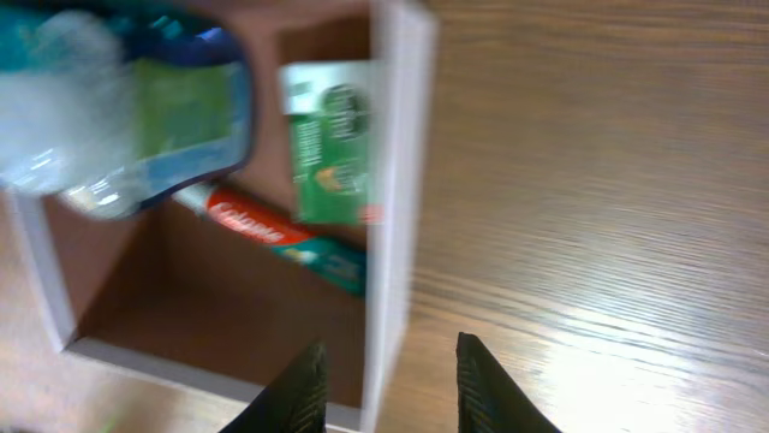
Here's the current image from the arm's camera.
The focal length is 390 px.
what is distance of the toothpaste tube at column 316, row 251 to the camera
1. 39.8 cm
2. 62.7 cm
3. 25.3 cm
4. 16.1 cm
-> 3
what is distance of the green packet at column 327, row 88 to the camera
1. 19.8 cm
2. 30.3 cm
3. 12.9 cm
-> 1
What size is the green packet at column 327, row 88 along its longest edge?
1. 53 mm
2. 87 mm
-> 2
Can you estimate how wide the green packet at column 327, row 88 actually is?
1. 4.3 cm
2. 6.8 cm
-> 1
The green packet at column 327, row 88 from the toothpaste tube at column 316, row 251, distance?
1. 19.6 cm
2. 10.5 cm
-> 2
